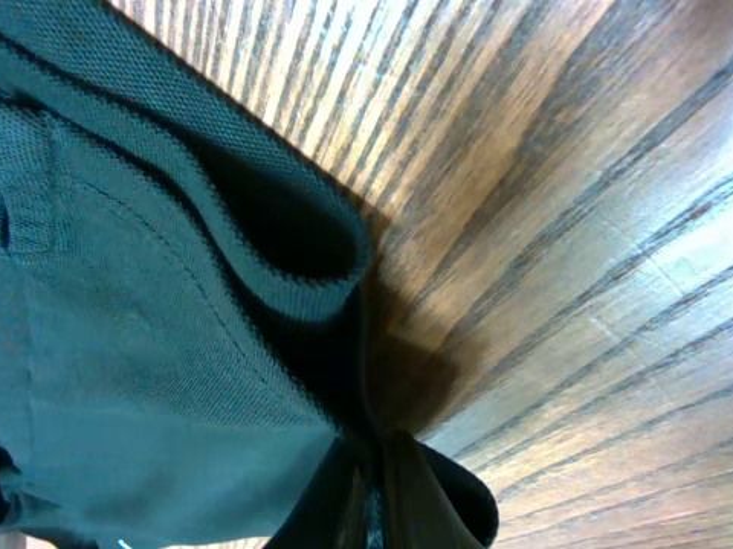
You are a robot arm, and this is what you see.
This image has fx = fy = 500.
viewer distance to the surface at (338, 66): 0.070 m
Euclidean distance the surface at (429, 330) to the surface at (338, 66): 0.055 m
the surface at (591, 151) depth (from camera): 0.065 m
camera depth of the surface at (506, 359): 0.100 m
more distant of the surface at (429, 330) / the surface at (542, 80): the surface at (429, 330)
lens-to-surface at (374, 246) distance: 0.092 m
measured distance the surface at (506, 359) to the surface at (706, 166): 0.051 m
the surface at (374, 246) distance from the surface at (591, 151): 0.041 m
